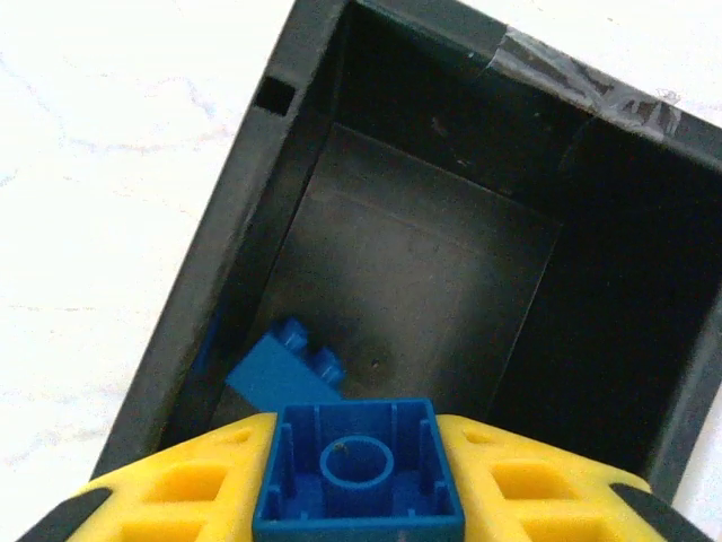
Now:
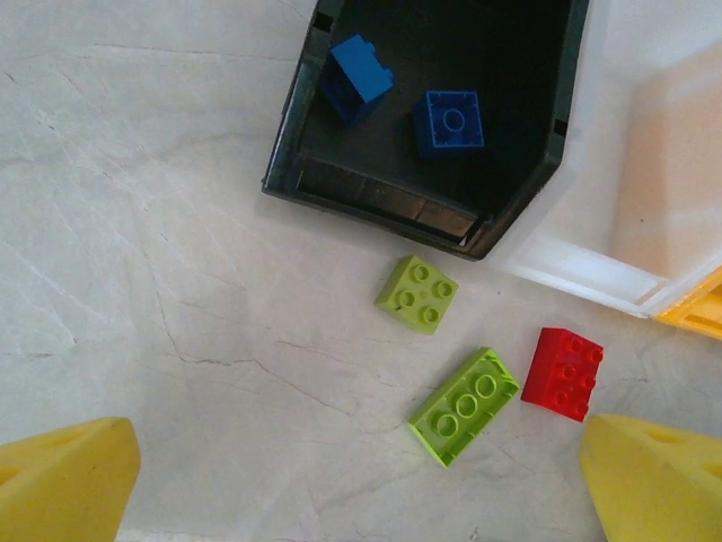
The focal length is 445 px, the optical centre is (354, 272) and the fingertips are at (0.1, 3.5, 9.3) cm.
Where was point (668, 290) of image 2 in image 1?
out of view
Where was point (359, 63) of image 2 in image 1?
[268, 384]
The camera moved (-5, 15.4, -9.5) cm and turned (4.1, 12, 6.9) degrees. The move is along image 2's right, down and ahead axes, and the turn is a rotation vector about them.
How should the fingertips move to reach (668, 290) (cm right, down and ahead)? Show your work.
Match in image 1: out of view, so can't triangulate
Estimated depth ≈ 25.5 cm
Right of the camera ≈ 18.3 cm
Down from the camera ≈ 1.1 cm
From the fingertips = (right, down, depth) - fingertips = (18.3, 1.1, 25.5) - (0.1, 3.5, 9.3) = (18.2, -2.4, 16.2) cm
Is that point where the fingertips would close? no
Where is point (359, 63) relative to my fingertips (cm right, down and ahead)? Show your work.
Match in image 1: (268, 384)
Lens distortion: small
Corrected for the turn = (268, 384) rotated by (-4.1, -12, -6.9) degrees = (181, 443)
Parallax in y = 443 - 63 = 380 px
Pixels from centre = 443 - 272 = 171 px
Depth = (focal length × move down - pixels from centre × move ahead) / parallax = (445 × 15.4 - 171 × (-9.5)) / 380 = (6853 - (-1624.5)) / 380 = 8477.5 / 380 = 22.3 cm
Right of the camera = (x - centre x) × depth / focal length = (359 - 354) × 22.3 / 445 = 0.3 cm
Down from the camera = (y - centre y) × depth / focal length = (63 - 272) × 22.3 / 445 = -10.5 cm
From the fingertips = (right, down, depth) - fingertips = (0.3, -10.5, 22.3) - (0.1, 3.5, 9.3) = (0.2, -14.0, 13.0) cm
Is that point where the fingertips would close? no
